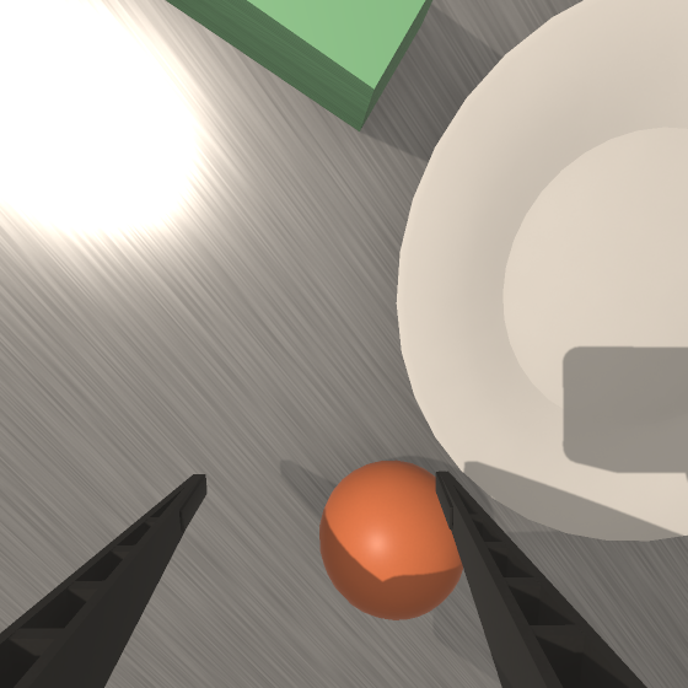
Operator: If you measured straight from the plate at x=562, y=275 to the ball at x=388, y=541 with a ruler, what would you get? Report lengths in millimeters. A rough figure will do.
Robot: 115 millimeters
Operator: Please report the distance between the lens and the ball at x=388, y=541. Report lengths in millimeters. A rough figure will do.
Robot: 143 millimeters
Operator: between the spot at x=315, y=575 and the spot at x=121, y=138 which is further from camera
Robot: the spot at x=315, y=575
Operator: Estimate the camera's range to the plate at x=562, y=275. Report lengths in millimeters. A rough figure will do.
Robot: 174 millimeters
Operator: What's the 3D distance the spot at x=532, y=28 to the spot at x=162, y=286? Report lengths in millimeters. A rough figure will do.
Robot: 160 millimeters
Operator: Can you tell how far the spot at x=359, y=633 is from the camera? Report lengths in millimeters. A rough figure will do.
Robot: 207 millimeters
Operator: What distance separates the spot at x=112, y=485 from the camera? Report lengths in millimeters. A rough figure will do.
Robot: 186 millimeters
